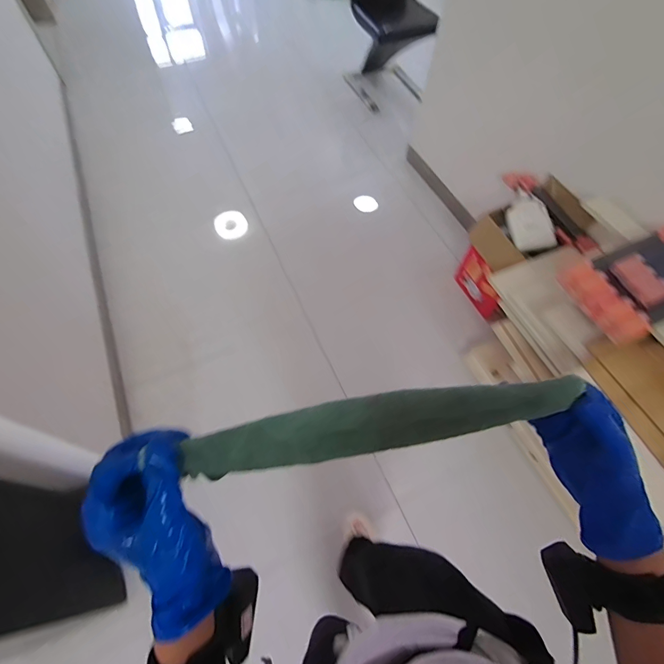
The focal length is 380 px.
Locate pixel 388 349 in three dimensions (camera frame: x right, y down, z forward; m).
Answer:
(0.209, 0.066, 1.397)

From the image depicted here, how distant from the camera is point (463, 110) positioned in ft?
5.41

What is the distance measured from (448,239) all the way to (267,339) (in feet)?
3.67

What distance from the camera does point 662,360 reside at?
3.017 ft

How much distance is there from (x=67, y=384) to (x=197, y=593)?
1121 millimetres

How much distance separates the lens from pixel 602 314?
0.97 meters

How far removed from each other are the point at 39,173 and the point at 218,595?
75.08 inches

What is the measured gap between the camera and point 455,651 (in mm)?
353

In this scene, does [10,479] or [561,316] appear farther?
[561,316]

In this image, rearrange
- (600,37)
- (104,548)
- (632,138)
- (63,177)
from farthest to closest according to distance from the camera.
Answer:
1. (63,177)
2. (632,138)
3. (600,37)
4. (104,548)

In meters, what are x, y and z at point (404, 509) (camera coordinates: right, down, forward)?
(0.254, 0.620, 1.312)

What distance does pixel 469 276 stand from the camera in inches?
67.35

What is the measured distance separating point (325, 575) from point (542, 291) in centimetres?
118.0

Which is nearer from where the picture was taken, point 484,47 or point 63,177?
point 484,47

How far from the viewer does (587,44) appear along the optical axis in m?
1.08

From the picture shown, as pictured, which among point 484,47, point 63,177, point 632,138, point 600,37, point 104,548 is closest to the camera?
point 104,548

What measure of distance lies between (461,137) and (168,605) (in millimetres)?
1957

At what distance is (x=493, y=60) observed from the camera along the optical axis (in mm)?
1376

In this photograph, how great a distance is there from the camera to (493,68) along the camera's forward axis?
4.589ft

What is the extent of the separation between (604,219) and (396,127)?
160.6cm

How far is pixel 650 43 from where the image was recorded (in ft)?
3.09

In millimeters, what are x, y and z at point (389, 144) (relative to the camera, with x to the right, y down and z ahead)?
(365, -1193, 2396)

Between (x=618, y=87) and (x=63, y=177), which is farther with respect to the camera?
(x=63, y=177)
